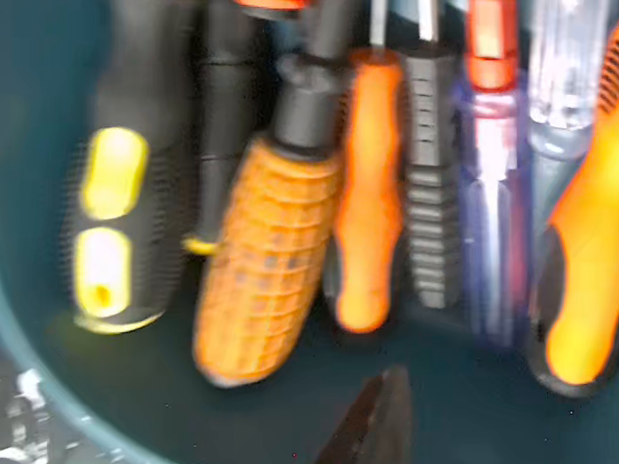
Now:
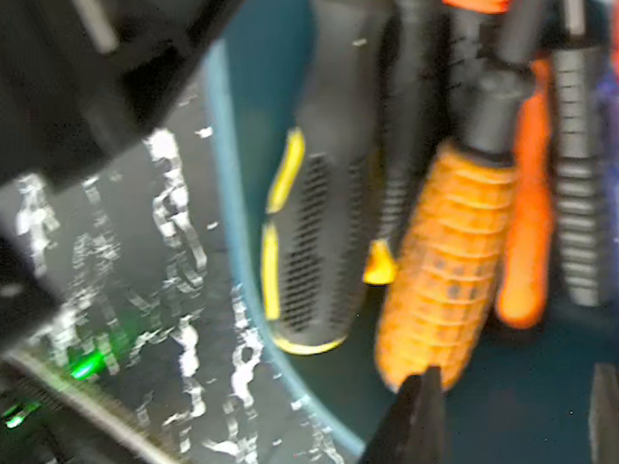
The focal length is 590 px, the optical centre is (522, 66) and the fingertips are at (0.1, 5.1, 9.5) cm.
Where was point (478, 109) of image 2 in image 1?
[289, 103]
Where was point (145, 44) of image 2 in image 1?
out of view
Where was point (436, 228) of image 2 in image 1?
[248, 223]
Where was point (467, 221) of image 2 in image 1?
[278, 215]
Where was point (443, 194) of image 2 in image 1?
[255, 189]
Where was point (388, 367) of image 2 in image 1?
[208, 362]
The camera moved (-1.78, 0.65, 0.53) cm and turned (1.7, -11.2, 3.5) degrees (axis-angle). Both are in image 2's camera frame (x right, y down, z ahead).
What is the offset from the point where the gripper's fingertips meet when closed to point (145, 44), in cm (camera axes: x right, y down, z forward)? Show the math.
In image 1: out of view, so can't triangulate
Depth ≈ 8.9 cm
Right of the camera = (x - centre x) * depth / focal length = (145 - 522) * 8.9 / 590 = -5.7 cm
Down from the camera = (y - centre y) * depth / focal length = (44 - 66) * 8.9 / 590 = -0.3 cm
Offset = (right, down, depth) - fingertips = (-5.7, -0.3, 8.9) - (0.1, 5.1, 9.5) = (-5.8, -5.4, -0.6) cm
Would closing now pinch that exact spot? no
